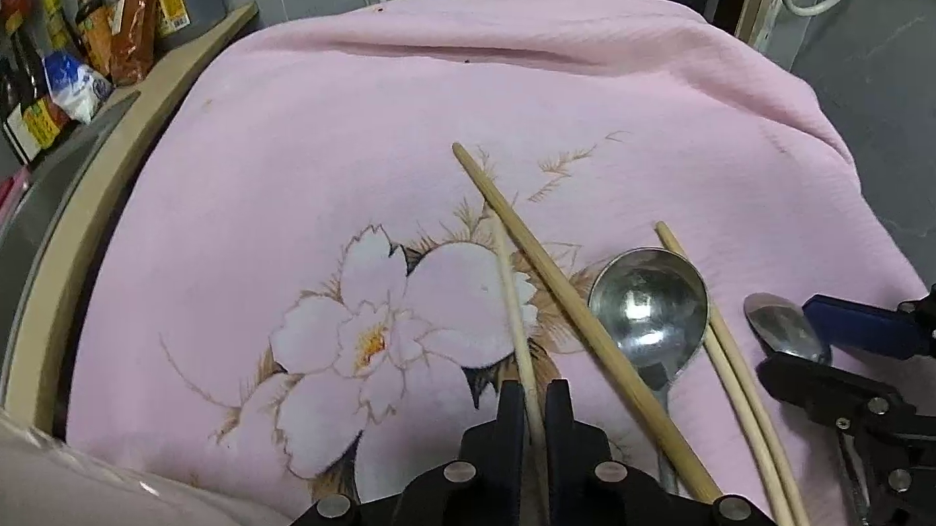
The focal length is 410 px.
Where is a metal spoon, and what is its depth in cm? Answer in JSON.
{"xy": [650, 297], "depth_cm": 13.1}
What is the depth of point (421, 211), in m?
0.163
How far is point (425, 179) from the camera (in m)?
0.172
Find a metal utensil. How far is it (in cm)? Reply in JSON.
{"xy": [778, 321], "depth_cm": 13.7}
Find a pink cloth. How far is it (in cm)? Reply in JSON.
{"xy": [297, 309], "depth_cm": 13.8}
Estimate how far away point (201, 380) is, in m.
0.120
